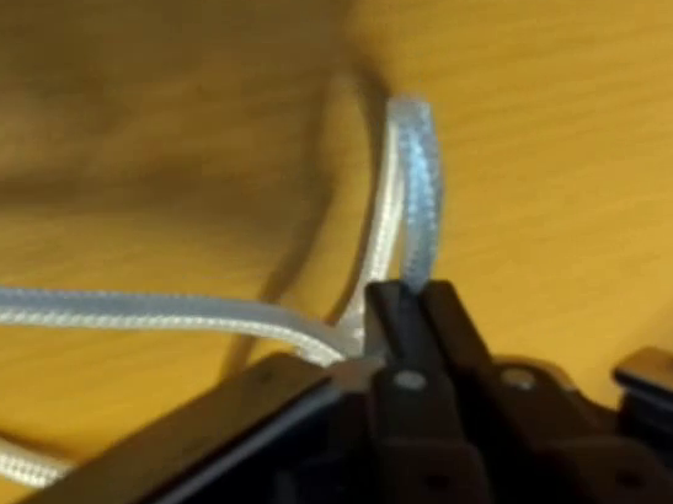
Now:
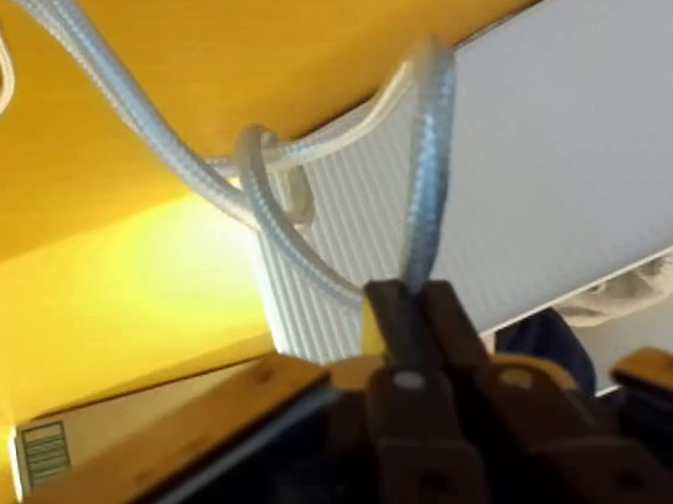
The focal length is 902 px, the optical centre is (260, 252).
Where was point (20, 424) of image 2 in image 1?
out of view
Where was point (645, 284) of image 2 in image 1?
out of view
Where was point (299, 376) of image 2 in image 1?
on the gripper
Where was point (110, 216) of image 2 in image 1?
out of view
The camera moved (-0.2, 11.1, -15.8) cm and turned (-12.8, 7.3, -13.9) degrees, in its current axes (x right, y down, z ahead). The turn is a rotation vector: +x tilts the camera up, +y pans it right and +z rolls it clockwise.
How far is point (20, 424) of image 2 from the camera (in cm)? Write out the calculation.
Match in image 1: out of view, so can't triangulate
Estimated depth ≈ 80.2 cm
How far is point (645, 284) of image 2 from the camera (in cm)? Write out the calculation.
Match in image 1: out of view, so can't triangulate
Estimated depth ≈ 63.5 cm
